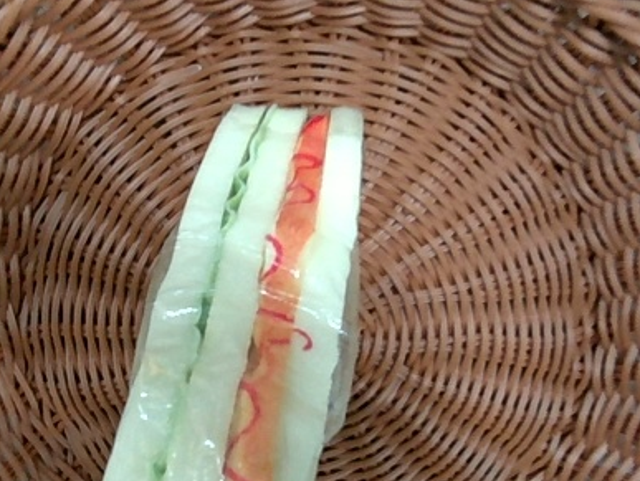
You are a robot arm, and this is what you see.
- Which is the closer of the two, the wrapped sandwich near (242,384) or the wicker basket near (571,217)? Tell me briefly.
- The wrapped sandwich, I think.
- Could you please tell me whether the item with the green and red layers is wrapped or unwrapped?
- Wrapped in clear plastic
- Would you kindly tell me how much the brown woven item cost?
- I'm sorry, but the photo can't show how much it cost.
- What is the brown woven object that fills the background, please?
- A wicker basket
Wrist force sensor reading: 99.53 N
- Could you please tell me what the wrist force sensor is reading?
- The wrist force sensor is reading 99.53 N.
